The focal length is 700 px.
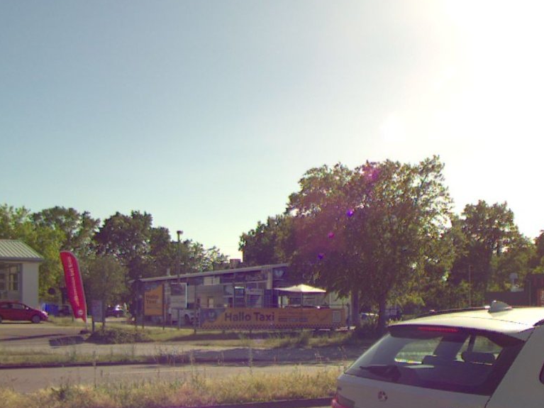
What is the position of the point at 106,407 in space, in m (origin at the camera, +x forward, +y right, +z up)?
(8.42, -2.04, -2.40)

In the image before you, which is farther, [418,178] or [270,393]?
[418,178]

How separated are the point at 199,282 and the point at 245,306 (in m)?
21.3

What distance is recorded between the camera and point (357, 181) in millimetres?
33780

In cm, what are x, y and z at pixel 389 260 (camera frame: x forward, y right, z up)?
(3151, 536, -243)

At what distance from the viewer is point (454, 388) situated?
3357 mm

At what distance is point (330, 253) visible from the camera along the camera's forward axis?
101 feet

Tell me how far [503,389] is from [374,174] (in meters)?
29.6

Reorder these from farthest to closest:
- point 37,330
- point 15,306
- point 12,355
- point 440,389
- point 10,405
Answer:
point 15,306 → point 37,330 → point 12,355 → point 10,405 → point 440,389

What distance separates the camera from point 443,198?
33.9m

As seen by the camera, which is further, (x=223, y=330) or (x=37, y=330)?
(x=223, y=330)

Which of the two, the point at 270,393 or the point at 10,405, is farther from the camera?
the point at 270,393

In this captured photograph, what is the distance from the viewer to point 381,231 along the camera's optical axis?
3558 cm

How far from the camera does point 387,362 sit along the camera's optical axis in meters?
3.97

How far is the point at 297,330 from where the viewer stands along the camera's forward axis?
101ft

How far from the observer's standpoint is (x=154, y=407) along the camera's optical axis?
28.7 feet

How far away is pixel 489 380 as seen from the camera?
339cm

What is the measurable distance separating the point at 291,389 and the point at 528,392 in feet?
22.3

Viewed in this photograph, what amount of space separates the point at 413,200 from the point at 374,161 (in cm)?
269

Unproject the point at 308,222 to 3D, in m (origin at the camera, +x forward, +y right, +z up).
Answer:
(33.62, 1.76, -0.85)

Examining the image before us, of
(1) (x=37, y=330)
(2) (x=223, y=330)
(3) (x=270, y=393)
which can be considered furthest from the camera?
(2) (x=223, y=330)

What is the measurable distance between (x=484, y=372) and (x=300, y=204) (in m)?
28.8

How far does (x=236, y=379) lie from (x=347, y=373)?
6.08m
